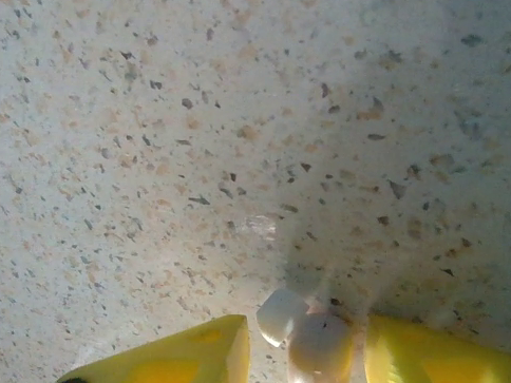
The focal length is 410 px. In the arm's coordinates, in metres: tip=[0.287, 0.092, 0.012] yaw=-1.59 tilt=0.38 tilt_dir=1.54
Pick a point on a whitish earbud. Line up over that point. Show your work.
Whitish earbud: pixel (308, 348)
Spot straight below the gripper: (306, 335)
Offset right in the image ~ 0.002 m
Offset up in the image ~ 0.002 m
Image right, in the arm's axes = (cos(yaw), sin(yaw)) = (cos(-1.59), sin(-1.59)) = (-0.019, -1.000)
Image up, in the arm's axes = (-sin(yaw), cos(yaw)) = (1.000, -0.019)
Move = offset right * image right + offset up * image up = 0.002 * (-0.019, -1.000) + 0.002 * (1.000, -0.019) = (0.002, -0.002) m
New position = tip + move = (0.287, 0.092) + (0.002, -0.002) = (0.289, 0.090) m
Length of the move = sqrt(0.002**2 + (-0.002)**2) = 0.003 m
Lined up to begin with (within 0.02 m)? 0.003 < 0.02, so yes
